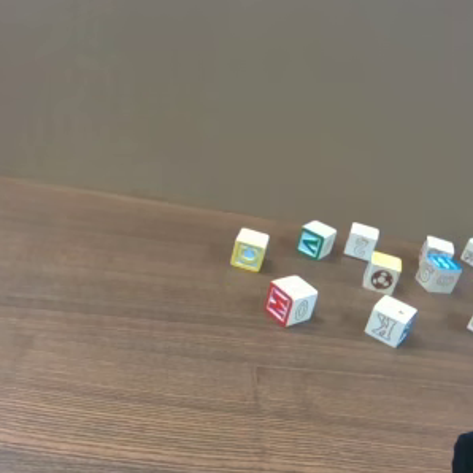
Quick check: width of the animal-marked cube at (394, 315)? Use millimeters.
Around 35 millimeters, I'd say.
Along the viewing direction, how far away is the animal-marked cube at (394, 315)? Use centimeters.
It's roughly 43.7 centimeters from the lens.
